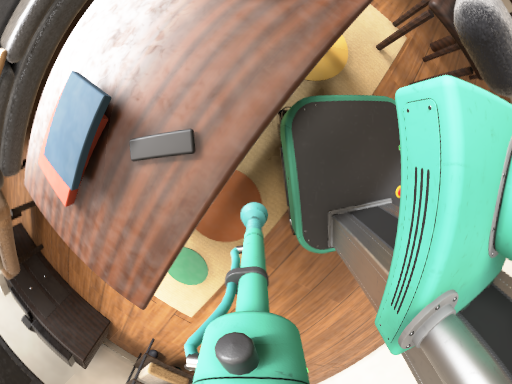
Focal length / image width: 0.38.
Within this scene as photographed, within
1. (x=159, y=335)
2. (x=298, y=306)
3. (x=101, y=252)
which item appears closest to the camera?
(x=101, y=252)

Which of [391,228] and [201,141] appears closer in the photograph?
[201,141]

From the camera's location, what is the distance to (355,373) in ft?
3.98

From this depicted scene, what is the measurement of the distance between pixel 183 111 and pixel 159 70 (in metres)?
0.11

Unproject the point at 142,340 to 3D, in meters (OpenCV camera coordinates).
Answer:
(-1.067, 1.396, 1.219)

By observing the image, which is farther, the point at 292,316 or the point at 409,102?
the point at 292,316

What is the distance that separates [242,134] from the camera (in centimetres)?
32.1

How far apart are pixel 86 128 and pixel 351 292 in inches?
56.32

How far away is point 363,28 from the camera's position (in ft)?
2.09

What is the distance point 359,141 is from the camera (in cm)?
55.4

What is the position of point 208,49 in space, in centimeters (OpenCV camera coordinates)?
(-8.7, -26.1, 28.1)

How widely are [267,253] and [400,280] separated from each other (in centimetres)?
81.9

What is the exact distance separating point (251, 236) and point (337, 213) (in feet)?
1.69

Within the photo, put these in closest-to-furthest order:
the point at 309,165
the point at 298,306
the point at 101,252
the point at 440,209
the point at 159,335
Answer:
the point at 440,209 < the point at 101,252 < the point at 309,165 < the point at 298,306 < the point at 159,335

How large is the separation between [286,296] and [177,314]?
2.500ft

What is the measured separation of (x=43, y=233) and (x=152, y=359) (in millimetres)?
1492

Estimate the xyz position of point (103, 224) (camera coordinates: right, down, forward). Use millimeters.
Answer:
(-373, 80, 367)

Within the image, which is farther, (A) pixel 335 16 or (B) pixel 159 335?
(B) pixel 159 335

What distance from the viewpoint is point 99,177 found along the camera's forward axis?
0.34m

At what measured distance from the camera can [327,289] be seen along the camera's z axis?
1009 mm

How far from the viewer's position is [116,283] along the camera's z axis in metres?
0.41

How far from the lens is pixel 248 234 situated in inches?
6.46

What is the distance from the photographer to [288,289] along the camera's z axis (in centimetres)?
100.3
